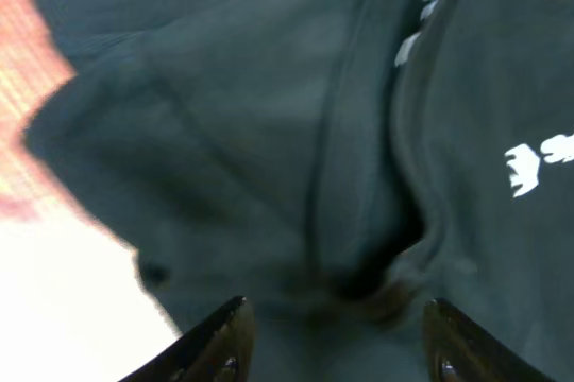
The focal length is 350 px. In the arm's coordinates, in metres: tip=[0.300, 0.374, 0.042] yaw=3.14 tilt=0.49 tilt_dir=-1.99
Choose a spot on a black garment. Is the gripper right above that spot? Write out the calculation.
Black garment: pixel (293, 174)
Spot straight below the gripper: (315, 279)
Gap right in the image ≈ -0.008 m
Gap up in the image ≈ 0.041 m
Image right, in the arm's axes = (cos(yaw), sin(yaw)) = (cos(3.14), sin(3.14)) = (-1.000, 0.002)
Image up, in the arm's axes = (-sin(yaw), cos(yaw)) = (-0.002, -1.000)
Move = gap right × image right + gap up × image up = -0.008 × (-1.000, 0.002) + 0.041 × (-0.002, -1.000) = (0.008, -0.041) m
New position = tip + move = (0.300, 0.374) + (0.008, -0.041) = (0.308, 0.333) m
Distance to move = √(0.008² + (-0.041)²) = 0.042 m
Lined up (within 0.02 m)? 0.042 ≥ 0.02, so no
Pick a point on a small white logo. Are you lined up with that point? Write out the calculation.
Small white logo: pixel (563, 148)
Spot straight below the gripper: (315, 279)
Gap right in the image ≈ 0.120 m
Gap up in the image ≈ 0.056 m
Image right, in the arm's axes = (cos(yaw), sin(yaw)) = (cos(3.14), sin(3.14)) = (-1.000, 0.002)
Image up, in the arm's axes = (-sin(yaw), cos(yaw)) = (-0.002, -1.000)
Move = gap right × image right + gap up × image up = 0.120 × (-1.000, 0.002) + 0.056 × (-0.002, -1.000) = (-0.120, -0.056) m
New position = tip + move = (0.300, 0.374) + (-0.120, -0.056) = (0.180, 0.318) m
Distance to move = √((-0.120)² + (-0.056)²) = 0.132 m
Lined up (within 0.02 m)? 0.132 ≥ 0.02, so no
